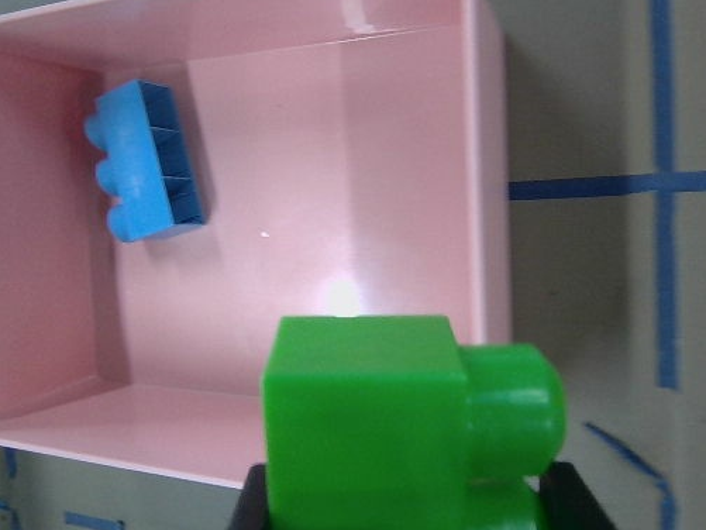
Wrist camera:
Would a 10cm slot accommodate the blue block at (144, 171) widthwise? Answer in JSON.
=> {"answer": true}
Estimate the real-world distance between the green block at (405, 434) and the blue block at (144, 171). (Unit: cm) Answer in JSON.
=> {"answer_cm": 32.9}
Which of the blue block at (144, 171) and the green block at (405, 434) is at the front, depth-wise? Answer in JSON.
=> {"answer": "green block"}
